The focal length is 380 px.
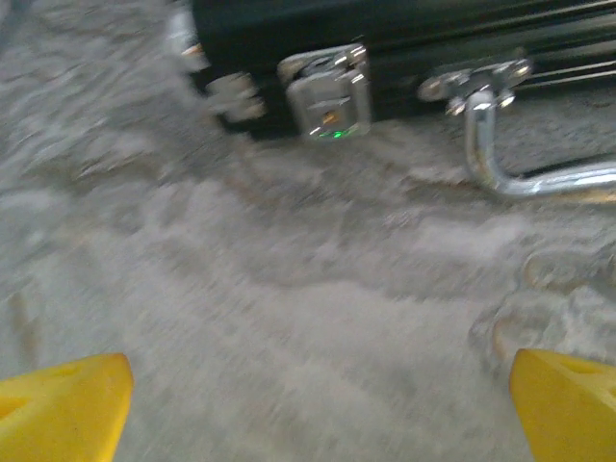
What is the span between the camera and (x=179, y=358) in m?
0.143

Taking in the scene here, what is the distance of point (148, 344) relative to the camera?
0.485ft

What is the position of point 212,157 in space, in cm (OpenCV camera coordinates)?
(-4.7, -3.5, 17.8)

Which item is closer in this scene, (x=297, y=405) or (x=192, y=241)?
(x=297, y=405)

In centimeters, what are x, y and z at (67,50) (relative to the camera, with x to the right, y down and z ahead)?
(-15.9, -11.7, 24.2)

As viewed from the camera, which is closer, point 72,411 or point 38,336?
point 72,411

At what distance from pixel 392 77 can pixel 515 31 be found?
3.8 cm

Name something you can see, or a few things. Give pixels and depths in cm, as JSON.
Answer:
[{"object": "metal latch", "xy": [327, 91], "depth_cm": 13.0}, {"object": "chrome handle", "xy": [547, 183], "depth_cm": 12.8}]

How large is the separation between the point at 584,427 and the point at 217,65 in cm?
13.4

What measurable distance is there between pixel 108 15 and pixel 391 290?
25.7 centimetres

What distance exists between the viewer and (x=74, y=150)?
0.203m

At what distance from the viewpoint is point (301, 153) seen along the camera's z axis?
16.7 centimetres

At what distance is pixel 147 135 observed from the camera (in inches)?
7.63

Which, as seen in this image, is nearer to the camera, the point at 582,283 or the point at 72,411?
the point at 72,411

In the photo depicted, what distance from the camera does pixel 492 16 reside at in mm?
108

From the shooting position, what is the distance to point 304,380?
129mm

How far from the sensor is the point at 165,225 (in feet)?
0.554

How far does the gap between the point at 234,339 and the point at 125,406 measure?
5.1cm
